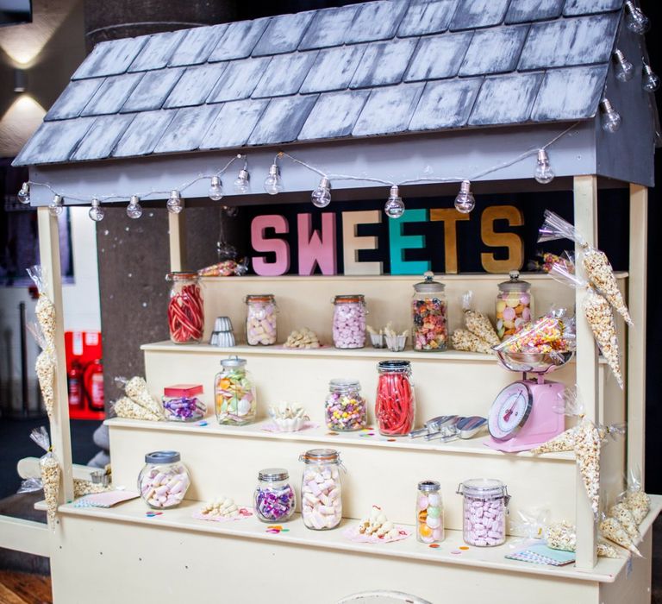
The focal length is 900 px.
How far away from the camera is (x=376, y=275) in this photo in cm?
340

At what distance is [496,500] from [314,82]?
4.69 ft

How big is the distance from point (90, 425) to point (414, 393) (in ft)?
13.5

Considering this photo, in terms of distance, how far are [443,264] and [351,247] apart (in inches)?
29.2

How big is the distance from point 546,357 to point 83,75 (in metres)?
2.10

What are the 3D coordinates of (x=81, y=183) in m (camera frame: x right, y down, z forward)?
(-0.91, -0.43, 3.29)

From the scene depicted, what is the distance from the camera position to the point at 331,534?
2982mm

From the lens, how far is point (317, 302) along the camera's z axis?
139 inches

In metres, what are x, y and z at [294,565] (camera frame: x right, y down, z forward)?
(-0.12, 0.88, 3.02)

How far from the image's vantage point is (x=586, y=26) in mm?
2514

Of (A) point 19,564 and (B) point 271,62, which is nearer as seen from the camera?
(B) point 271,62

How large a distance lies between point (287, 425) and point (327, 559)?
501 millimetres

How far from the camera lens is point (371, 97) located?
274cm

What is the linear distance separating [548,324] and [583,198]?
17.9 inches

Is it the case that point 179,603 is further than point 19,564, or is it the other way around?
point 19,564

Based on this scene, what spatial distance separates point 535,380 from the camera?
2842mm

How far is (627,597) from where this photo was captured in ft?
9.51

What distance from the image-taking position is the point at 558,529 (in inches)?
107

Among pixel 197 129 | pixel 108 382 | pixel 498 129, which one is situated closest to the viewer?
pixel 498 129

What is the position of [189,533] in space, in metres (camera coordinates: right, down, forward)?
(-0.50, 0.82, 3.21)

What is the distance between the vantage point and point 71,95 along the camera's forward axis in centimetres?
348

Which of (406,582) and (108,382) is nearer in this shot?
(406,582)

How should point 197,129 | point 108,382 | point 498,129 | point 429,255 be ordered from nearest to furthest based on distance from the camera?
point 498,129 < point 197,129 < point 429,255 < point 108,382
